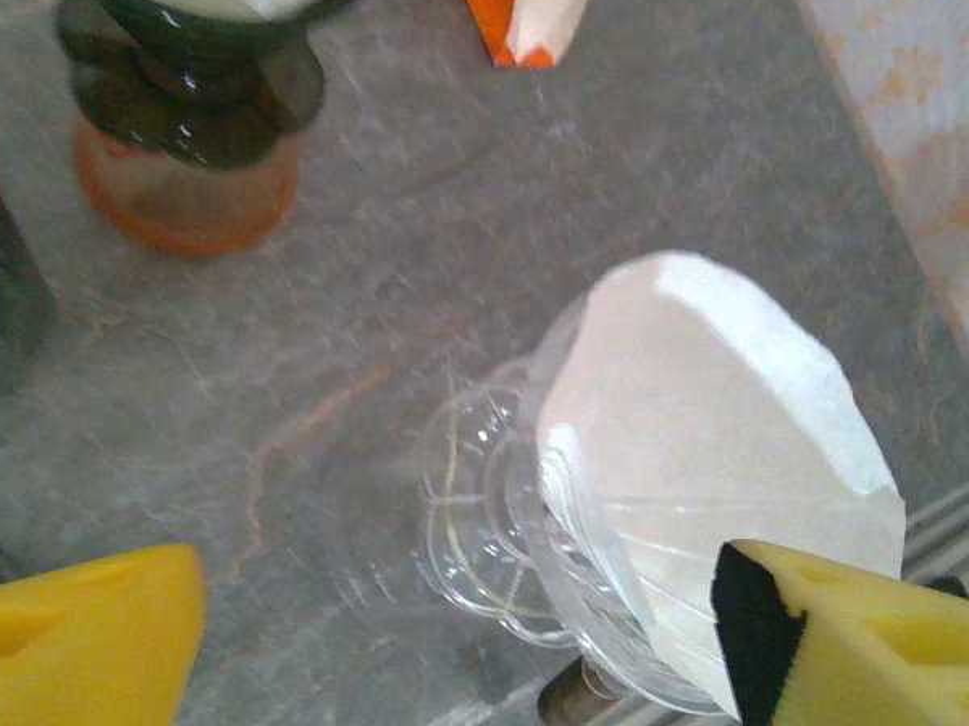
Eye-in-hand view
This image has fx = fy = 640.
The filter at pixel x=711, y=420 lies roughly 4.1 inches from the fingertips.
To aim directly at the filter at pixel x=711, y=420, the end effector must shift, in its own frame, down.
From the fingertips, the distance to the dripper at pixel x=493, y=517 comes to 9.8 inches.
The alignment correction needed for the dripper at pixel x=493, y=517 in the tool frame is 0.9 inches to the right and 6.2 inches down.
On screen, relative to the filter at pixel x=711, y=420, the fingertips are lower.
